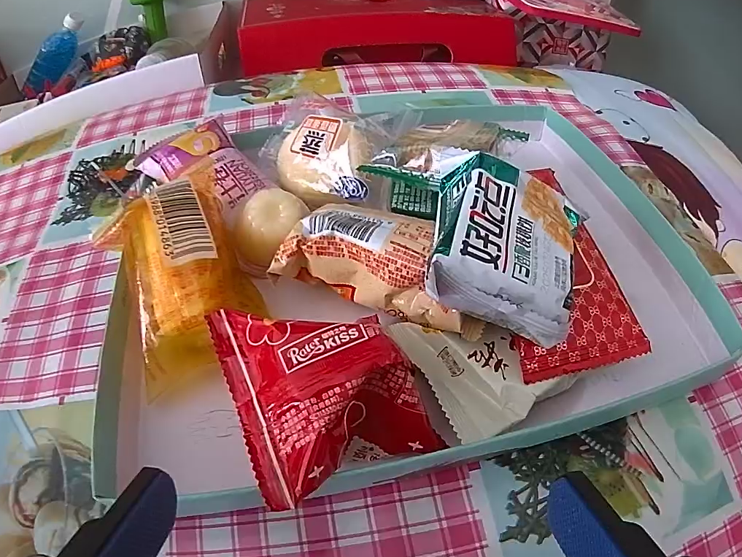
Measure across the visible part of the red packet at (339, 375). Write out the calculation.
Actual size: about 5.5 cm
Opposite edges: (239, 416), (400, 351)
Apparent size = sqrt((400 - 239)^2 + (416 - 351)^2) = 174 px
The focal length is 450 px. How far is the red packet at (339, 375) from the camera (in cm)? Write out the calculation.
Distance = focal length * actual size / apparent size = 450 * 5.5 / 174 = 14.2 cm
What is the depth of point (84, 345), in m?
0.211
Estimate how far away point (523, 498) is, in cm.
16.2
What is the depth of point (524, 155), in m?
0.292
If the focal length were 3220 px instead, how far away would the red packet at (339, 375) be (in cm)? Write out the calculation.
Distance = focal length * actual size / apparent size = 3220 * 5.5 / 174 = 101.8 cm
